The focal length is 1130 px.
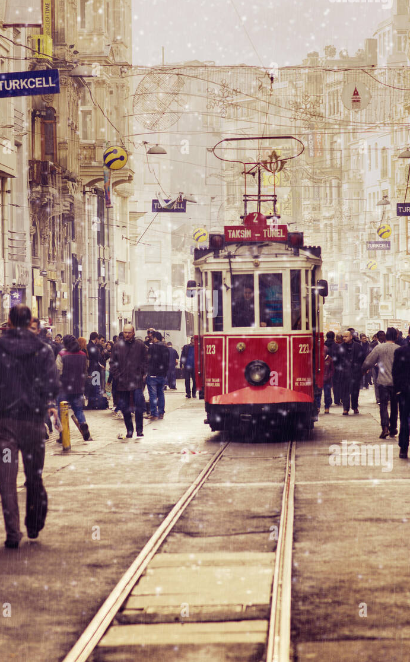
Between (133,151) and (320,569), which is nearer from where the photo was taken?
(320,569)

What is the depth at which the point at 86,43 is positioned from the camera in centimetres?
4529

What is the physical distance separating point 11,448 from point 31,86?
11.8m

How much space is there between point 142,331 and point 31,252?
11985 millimetres

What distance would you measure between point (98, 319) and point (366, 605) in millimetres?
44566

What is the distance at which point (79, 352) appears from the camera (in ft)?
56.6

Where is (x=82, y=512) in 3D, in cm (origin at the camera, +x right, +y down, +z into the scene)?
(-112, 166, 1034)

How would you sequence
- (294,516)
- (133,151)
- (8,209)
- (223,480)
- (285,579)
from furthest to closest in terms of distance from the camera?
(133,151)
(8,209)
(223,480)
(294,516)
(285,579)

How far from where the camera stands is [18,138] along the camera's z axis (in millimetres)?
34682

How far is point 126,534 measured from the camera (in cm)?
916

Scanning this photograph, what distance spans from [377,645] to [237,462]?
8.60 m

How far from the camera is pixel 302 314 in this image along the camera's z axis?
16933 mm

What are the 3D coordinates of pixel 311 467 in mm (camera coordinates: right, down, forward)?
(1277, 1641, 13635)

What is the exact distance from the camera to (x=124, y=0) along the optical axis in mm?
52144

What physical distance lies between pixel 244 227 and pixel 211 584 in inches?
425

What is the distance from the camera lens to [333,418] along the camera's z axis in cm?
2161

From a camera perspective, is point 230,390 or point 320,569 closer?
point 320,569

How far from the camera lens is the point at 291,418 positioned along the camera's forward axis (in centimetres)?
1770

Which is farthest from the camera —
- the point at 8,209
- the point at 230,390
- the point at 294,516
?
the point at 8,209

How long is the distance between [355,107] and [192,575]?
87.3ft

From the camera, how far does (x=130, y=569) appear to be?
7.76 metres

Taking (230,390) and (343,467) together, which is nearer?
(343,467)

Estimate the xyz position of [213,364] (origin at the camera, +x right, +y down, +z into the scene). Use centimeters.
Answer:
(12, 50, 1705)
